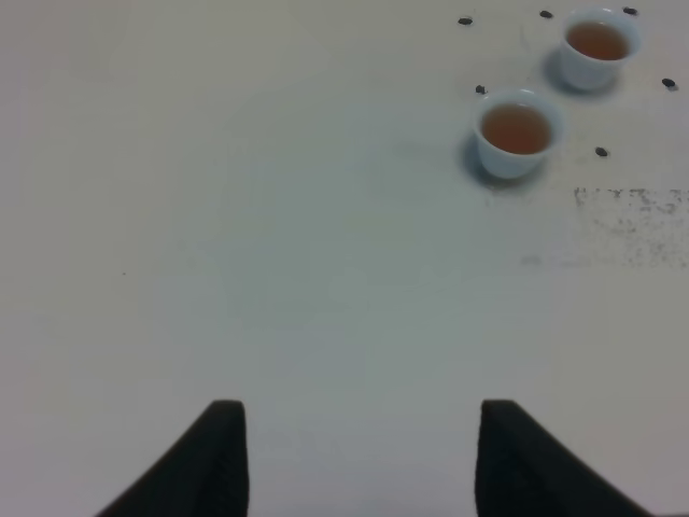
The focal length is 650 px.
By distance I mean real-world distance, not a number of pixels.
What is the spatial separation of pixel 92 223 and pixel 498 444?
0.32 m

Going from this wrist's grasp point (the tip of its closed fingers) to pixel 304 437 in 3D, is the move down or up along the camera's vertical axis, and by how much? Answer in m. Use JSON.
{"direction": "down", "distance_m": 0.051}

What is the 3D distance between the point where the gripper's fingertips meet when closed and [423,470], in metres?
0.19

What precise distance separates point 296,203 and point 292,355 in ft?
0.33

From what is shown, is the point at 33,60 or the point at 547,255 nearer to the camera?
the point at 547,255

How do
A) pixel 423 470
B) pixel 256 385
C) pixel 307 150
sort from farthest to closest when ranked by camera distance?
pixel 307 150 > pixel 256 385 > pixel 423 470

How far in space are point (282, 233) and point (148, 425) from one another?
12.6cm

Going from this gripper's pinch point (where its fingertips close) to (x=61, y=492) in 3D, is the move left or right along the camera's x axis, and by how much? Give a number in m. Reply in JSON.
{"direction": "left", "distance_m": 0.128}

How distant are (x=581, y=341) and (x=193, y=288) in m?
0.20

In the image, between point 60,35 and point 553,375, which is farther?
point 60,35

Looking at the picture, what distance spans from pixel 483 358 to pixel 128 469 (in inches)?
6.88

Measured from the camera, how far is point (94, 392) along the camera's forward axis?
0.31 meters

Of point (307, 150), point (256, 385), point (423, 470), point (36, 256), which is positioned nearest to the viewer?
point (423, 470)

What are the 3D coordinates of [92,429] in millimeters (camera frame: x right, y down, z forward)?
(-118, 76, 302)

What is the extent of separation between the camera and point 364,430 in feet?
1.00

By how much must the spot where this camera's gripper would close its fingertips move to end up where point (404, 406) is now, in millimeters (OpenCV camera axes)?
(22, 39, 189)

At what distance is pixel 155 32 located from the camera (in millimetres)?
466

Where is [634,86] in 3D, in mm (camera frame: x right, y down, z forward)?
(194, -120, 450)

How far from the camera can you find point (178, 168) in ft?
1.29

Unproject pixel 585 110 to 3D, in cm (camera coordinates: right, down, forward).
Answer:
(15.5, -10.0, 43.5)

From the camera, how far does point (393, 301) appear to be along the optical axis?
0.35 metres

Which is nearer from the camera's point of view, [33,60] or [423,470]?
[423,470]

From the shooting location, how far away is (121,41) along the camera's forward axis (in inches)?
18.10

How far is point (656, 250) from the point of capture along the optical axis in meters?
0.37

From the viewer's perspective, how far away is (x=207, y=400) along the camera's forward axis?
0.31m

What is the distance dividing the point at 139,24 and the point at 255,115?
0.418ft

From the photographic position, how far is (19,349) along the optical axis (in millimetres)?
323
